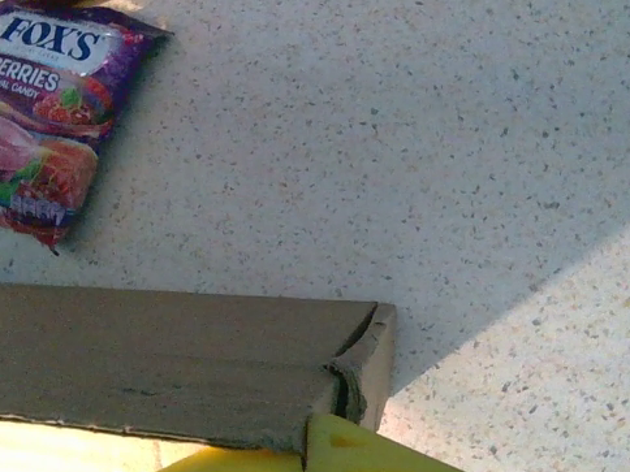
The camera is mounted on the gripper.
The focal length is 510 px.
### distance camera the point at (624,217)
Estimated at 26 cm.

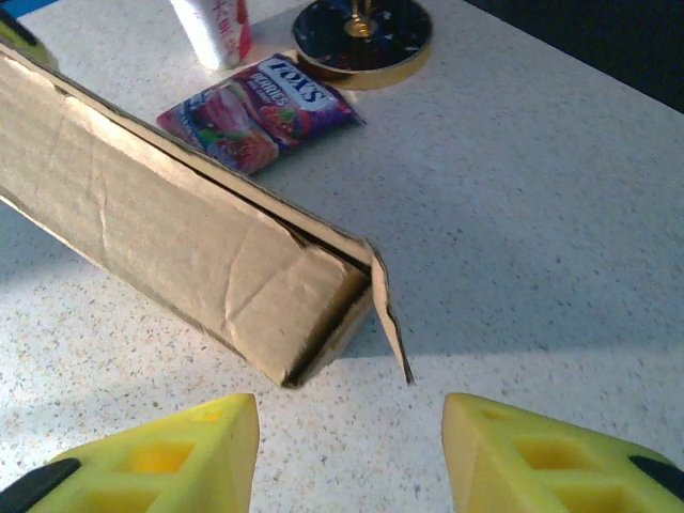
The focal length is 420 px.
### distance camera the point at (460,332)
Estimated at 30 cm.

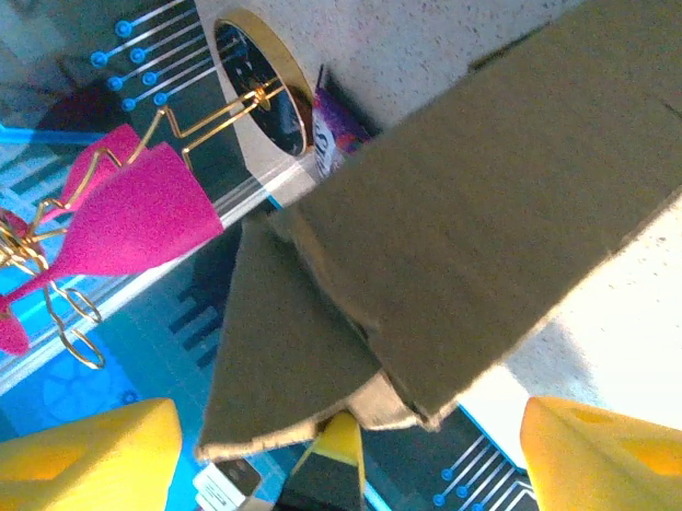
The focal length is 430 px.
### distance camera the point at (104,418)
Estimated at 8 cm.

